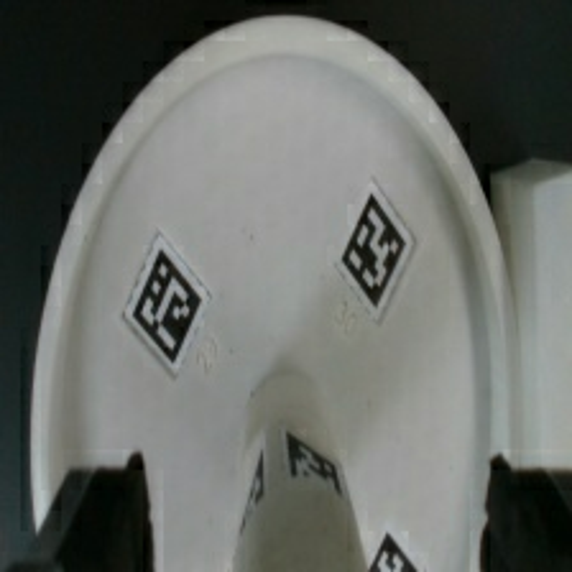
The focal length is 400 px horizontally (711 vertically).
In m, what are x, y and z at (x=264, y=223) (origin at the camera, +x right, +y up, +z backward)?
(-0.011, 0.014, -0.169)

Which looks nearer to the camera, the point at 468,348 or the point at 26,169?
the point at 26,169

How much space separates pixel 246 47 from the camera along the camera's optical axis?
0.150m

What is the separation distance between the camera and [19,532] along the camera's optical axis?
0.583 ft

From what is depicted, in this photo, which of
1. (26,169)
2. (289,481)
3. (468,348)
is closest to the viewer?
(289,481)

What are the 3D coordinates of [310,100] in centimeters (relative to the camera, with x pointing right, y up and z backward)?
(0.8, 4.1, -16.4)

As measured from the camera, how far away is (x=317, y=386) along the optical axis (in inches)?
7.07

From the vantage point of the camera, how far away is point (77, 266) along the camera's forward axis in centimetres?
15.6

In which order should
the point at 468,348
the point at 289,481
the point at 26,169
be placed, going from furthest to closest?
1. the point at 468,348
2. the point at 26,169
3. the point at 289,481

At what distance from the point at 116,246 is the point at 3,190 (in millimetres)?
45

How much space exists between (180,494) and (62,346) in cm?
6.0

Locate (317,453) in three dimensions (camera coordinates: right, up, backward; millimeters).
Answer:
(10, -35, -144)

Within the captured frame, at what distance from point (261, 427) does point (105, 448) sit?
71 millimetres

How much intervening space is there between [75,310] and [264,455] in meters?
0.085

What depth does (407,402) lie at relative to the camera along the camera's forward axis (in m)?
0.184

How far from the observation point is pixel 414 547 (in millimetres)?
193

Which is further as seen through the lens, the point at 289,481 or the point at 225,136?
the point at 225,136

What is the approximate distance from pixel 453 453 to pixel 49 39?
197mm

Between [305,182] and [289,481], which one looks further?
[305,182]

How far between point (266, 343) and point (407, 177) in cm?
7.2

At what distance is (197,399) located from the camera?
0.176 m

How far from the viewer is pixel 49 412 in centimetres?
15.8

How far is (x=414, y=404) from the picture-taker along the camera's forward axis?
0.184m
